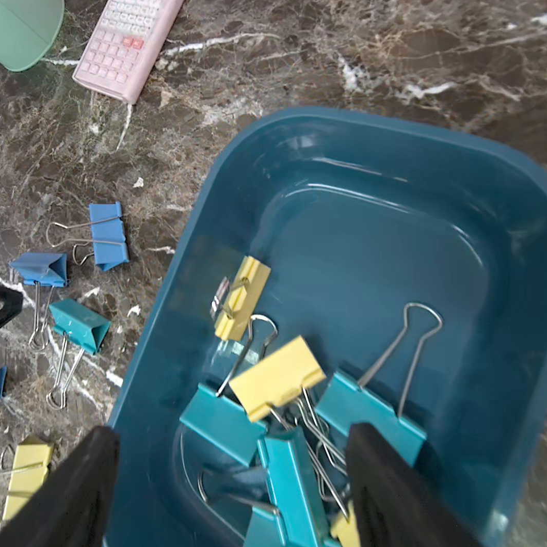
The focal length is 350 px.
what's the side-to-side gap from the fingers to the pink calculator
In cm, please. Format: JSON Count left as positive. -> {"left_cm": 7.8}
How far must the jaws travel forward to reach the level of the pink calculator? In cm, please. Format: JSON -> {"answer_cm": 30.8}
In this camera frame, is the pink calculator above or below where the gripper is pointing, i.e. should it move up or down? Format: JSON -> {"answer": "up"}
